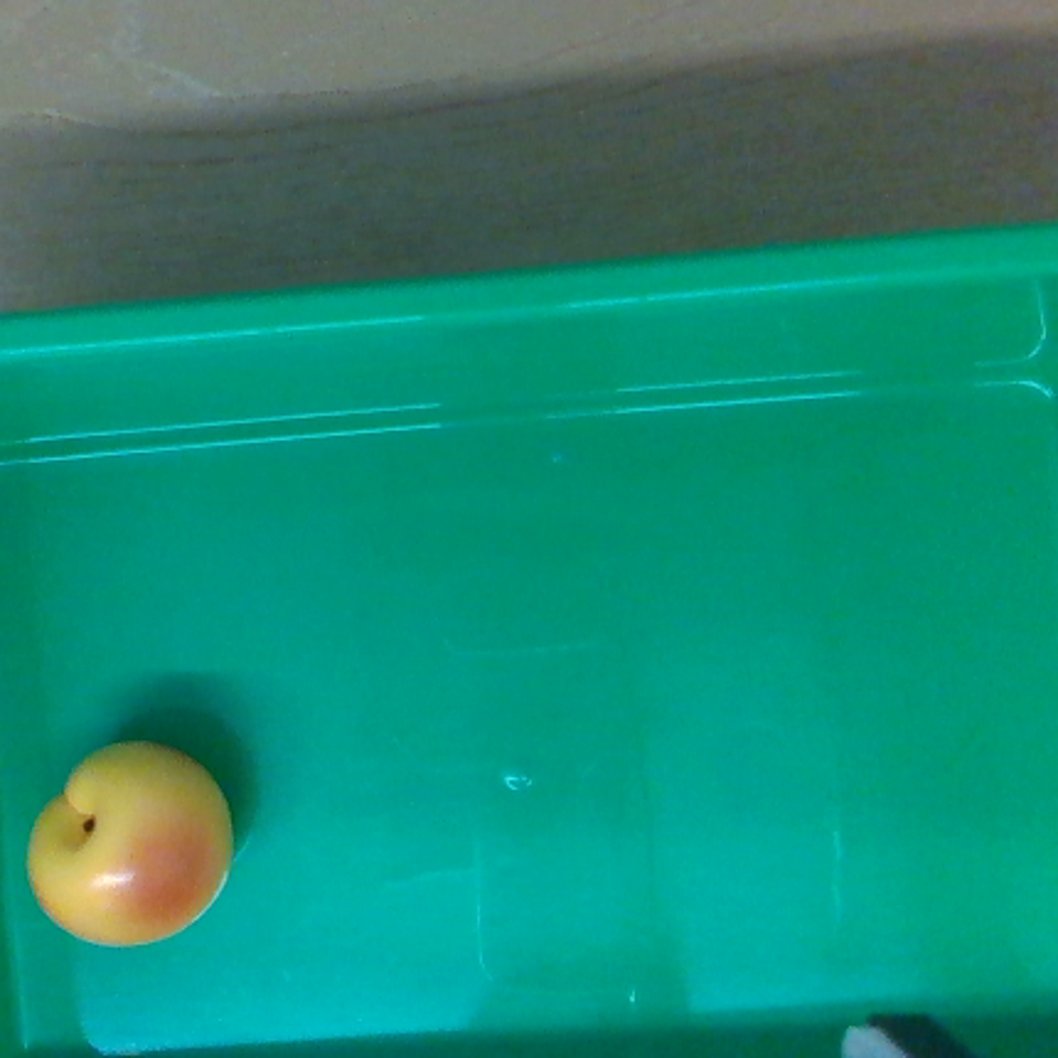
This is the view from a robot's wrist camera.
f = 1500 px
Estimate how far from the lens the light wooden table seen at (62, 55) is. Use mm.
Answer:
483 mm
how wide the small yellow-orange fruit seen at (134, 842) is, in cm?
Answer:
5.6 cm
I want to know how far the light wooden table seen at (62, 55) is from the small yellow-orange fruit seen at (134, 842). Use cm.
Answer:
24.8 cm
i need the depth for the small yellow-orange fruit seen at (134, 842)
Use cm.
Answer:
44.0 cm
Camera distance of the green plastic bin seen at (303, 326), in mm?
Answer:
354 mm
